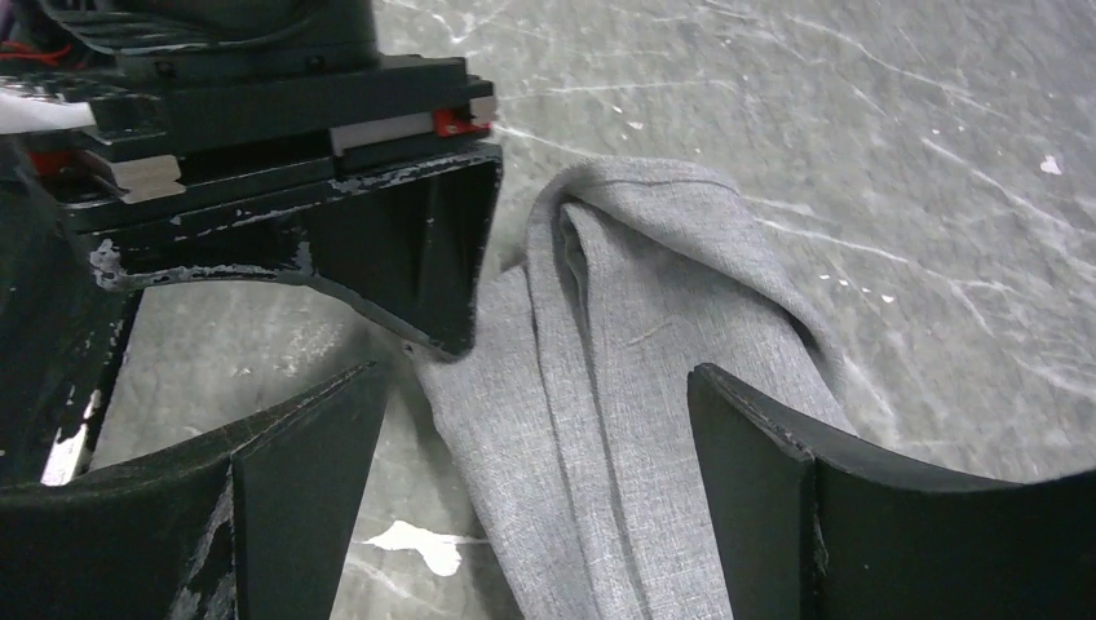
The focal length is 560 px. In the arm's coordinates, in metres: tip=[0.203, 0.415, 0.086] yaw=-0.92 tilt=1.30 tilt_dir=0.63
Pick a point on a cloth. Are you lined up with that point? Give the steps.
Cloth: at (649, 291)
Spot straight below the gripper: (529, 432)
Error right in the image: about 0.047 m
Error up in the image: about 0.057 m
Image right, in the arm's axes = (cos(yaw), sin(yaw)) = (cos(-0.92), sin(-0.92)) = (0.606, -0.796)
Image up, in the arm's axes = (-sin(yaw), cos(yaw)) = (0.796, 0.606)
Move = error right * image right + error up * image up = 0.047 * (0.606, -0.796) + 0.057 * (0.796, 0.606) = (0.074, -0.003) m
Target = tip + move = (0.203, 0.415) + (0.074, -0.003) = (0.277, 0.412) m
Distance to move = sqrt(0.074^2 + (-0.003)^2) = 0.074 m
Lined up (within 0.02 m)? 0.074 >= 0.02, so no
